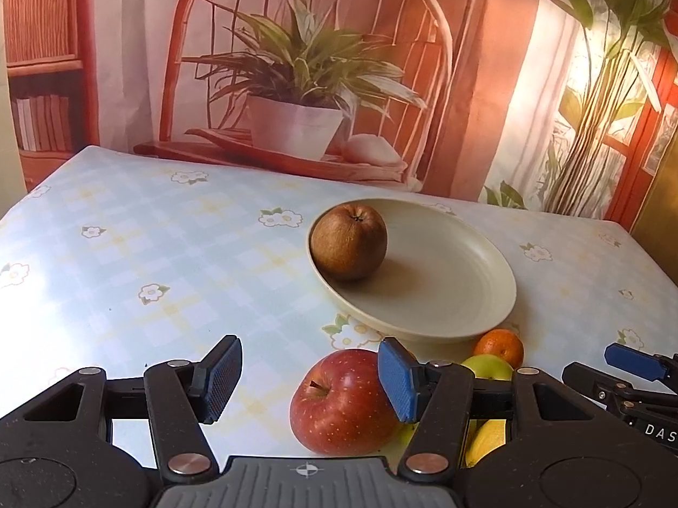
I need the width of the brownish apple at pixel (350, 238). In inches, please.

roughly 2.5 inches

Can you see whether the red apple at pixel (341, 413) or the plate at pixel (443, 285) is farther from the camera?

the plate

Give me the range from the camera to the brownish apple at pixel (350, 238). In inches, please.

roughly 12.3 inches

